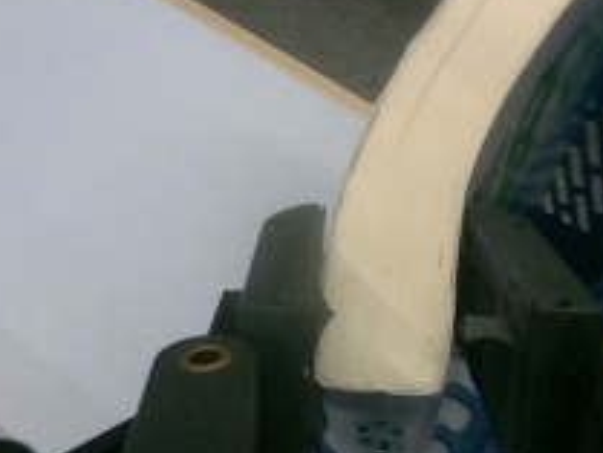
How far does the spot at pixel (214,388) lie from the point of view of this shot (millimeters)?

64 millimeters

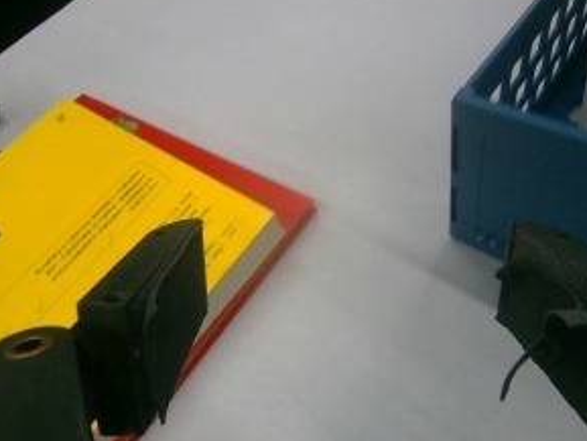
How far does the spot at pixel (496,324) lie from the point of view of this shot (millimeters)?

187 millimeters

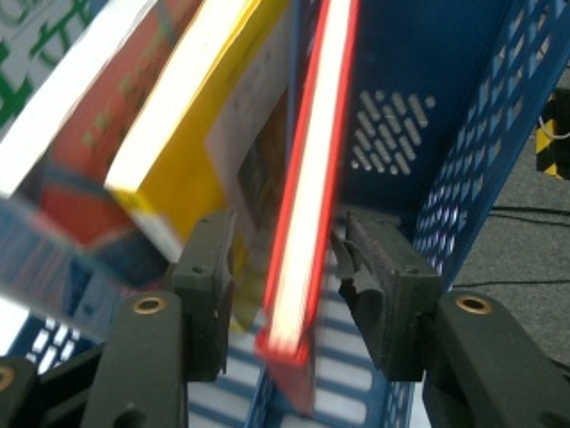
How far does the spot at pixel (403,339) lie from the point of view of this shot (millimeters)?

77 millimeters

